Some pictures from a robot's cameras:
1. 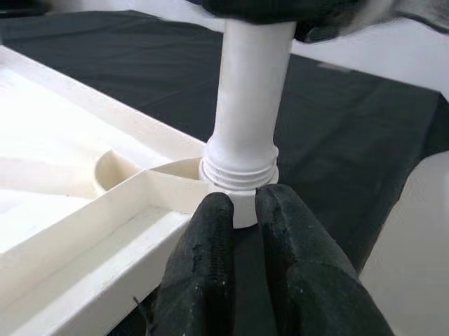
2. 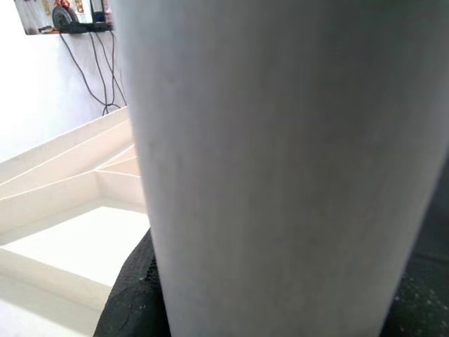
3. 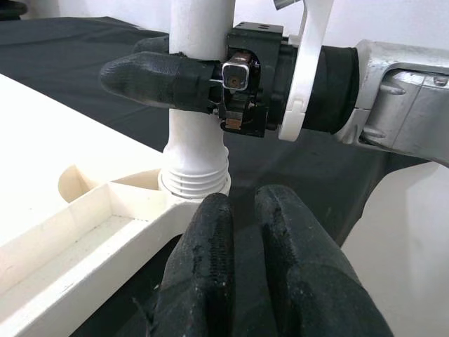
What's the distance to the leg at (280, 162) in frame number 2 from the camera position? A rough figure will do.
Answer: Estimated at 4 centimetres.
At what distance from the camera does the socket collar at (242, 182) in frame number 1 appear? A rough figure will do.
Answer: I'd estimate 21 centimetres.
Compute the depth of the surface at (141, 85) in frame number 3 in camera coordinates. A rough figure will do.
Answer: About 14 centimetres from the camera.
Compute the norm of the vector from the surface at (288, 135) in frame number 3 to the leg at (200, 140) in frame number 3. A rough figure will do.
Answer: About 6 centimetres.
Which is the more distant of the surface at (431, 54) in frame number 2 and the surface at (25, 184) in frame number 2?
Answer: My answer is the surface at (25, 184) in frame number 2.
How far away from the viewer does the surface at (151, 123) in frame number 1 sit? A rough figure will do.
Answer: About 28 centimetres from the camera.
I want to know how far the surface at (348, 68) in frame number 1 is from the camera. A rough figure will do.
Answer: Depth: 61 centimetres.
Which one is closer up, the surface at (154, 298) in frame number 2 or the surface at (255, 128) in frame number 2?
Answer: The surface at (255, 128) in frame number 2.
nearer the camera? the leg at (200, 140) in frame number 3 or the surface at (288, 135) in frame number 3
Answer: The surface at (288, 135) in frame number 3 sits closer.
